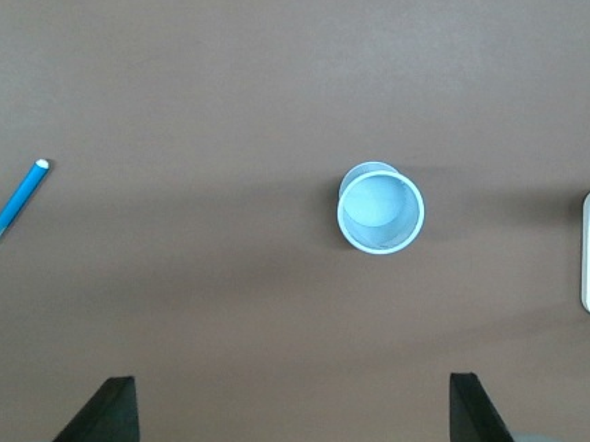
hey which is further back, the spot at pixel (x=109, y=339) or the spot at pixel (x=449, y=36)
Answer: the spot at pixel (x=109, y=339)
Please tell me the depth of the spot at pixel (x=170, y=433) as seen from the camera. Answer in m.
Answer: 0.729 m
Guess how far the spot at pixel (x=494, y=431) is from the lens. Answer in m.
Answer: 0.116 m
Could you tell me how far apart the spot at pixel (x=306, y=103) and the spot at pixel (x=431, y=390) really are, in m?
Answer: 0.400 m
